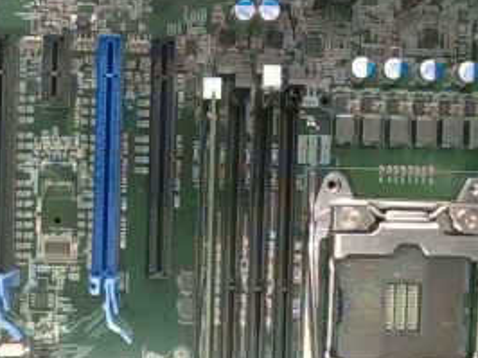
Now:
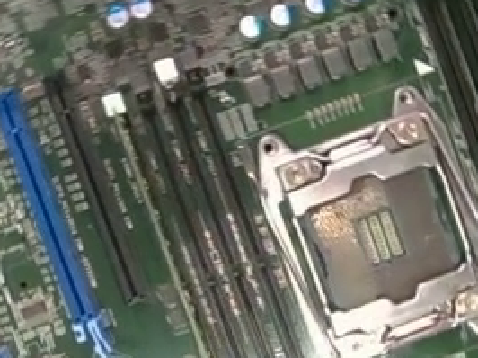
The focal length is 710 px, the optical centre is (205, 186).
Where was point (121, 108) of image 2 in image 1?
[218, 95]
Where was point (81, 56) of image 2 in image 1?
[195, 32]
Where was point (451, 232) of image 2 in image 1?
[468, 328]
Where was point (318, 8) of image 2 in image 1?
[430, 75]
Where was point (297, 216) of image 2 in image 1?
[335, 258]
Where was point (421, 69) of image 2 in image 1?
out of view
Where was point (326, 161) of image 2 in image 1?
[381, 217]
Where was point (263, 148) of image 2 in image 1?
[327, 183]
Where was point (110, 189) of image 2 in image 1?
[173, 164]
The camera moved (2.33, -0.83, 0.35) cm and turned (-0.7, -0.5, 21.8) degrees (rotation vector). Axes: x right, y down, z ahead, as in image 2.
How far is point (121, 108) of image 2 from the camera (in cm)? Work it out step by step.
In image 1: (218, 95)
Lens distortion: small
Corrected for the turn = (218, 95) rotated by (0.7, 0.5, -21.8) degrees = (188, 87)
Shift in x = 188 - 121 = 67 px
Pixels from centre = 188 - 205 = -17 px
Depth = (focal length × move right - pixels from centre × move ahead) / shift = (710 × 2.33 - (-17) × 0.35) / 67 = (1654.3 - (-5.95)) / 67 = 1660.25 / 67 = 24.8 cm
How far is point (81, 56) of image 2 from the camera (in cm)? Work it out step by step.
In image 1: (195, 32)
Lens distortion: small
Corrected for the turn = (195, 32) rotated by (0.7, 0.5, -21.8) degrees = (143, 37)
Shift in x = 143 - 81 = 62 px
Pixels from centre = 143 - 205 = -62 px
Depth = (focal length × move right - pixels from centre × move ahead) / shift = (710 × 2.33 - (-62) × 0.35) / 62 = (1654.3 - (-21.7)) / 62 = 1676 / 62 = 27.0 cm
